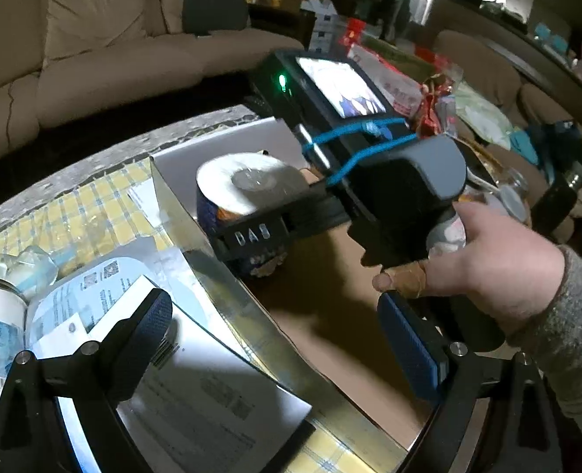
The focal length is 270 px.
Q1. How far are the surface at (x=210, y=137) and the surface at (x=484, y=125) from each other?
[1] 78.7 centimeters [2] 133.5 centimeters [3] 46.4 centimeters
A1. 2

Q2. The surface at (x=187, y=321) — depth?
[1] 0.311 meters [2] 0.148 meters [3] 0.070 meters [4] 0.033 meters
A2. 2

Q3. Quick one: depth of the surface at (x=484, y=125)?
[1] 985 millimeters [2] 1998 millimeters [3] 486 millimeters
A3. 1

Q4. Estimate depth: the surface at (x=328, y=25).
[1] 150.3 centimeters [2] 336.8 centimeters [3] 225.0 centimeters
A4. 1

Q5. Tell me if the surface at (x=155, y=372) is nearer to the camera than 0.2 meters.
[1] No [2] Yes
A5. 2

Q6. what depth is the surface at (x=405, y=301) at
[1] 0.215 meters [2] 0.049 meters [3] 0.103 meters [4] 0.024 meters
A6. 3

